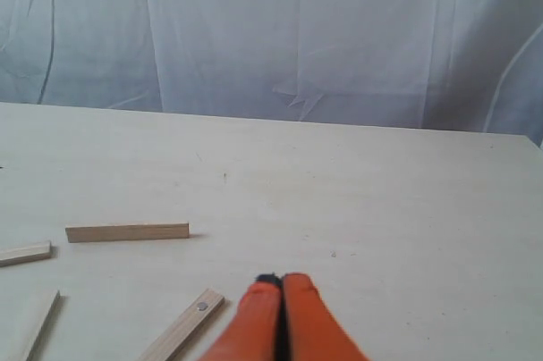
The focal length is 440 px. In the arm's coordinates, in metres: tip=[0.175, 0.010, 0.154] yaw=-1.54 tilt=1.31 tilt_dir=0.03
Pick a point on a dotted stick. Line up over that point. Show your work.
Dotted stick: pixel (163, 349)
Spot straight below the gripper: below the picture
Error right in the picture: about -0.081 m
Error up in the picture: about 0.113 m
Picture right, in the arm's axes = (cos(yaw), sin(yaw)) = (cos(-1.54), sin(-1.54)) = (0.031, -1.000)
Picture up, in the arm's axes = (-sin(yaw), cos(yaw)) = (1.000, 0.031)
Move = error right * picture right + error up * picture up = -0.081 * (0.031, -1.000) + 0.113 * (1.000, 0.031) = (0.110, 0.085) m
New position = tip + move = (0.175, 0.010) + (0.110, 0.085) = (0.285, 0.095) m
Distance to move = sqrt(0.110^2 + 0.085^2) = 0.139 m
Lined up to begin with (within 0.02 m)? 0.139 >= 0.02, so no
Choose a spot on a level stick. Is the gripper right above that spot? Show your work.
Level stick: pixel (128, 230)
Spot straight below the gripper: below the picture
Error right in the picture: about -0.142 m
Error up in the picture: about 0.239 m
Picture right, in the arm's axes = (cos(yaw), sin(yaw)) = (cos(-1.54), sin(-1.54)) = (0.031, -1.000)
Picture up, in the arm's axes = (-sin(yaw), cos(yaw)) = (1.000, 0.031)
Move = error right * picture right + error up * picture up = -0.142 * (0.031, -1.000) + 0.239 * (1.000, 0.031) = (0.235, 0.149) m
New position = tip + move = (0.175, 0.010) + (0.235, 0.149) = (0.410, 0.159) m
Distance to move = sqrt(0.235^2 + 0.149^2) = 0.278 m
Lined up (within 0.02 m)? 0.278 >= 0.02, so no
